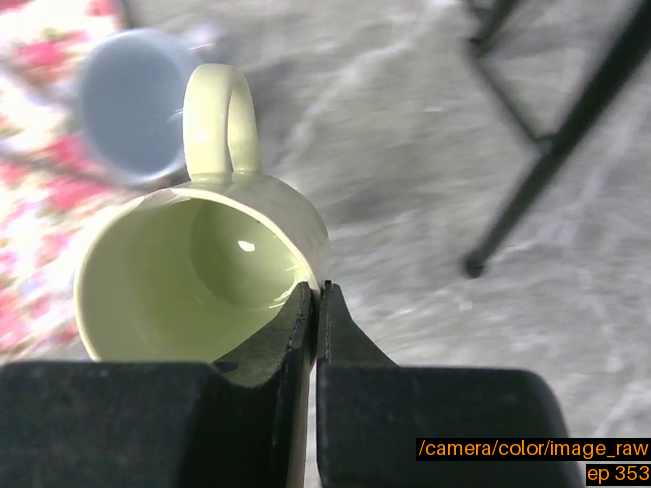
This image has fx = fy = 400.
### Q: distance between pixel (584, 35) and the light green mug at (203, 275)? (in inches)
approx 12.1 inches

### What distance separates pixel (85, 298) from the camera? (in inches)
Maybe 5.4 inches.

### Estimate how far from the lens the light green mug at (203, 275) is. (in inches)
That's 7.4 inches.

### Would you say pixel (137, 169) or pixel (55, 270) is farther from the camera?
Pixel (55, 270), by depth.

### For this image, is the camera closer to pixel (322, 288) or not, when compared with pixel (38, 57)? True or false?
true

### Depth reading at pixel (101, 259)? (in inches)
Approximately 5.4 inches.

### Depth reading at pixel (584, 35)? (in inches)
The depth is 11.2 inches.

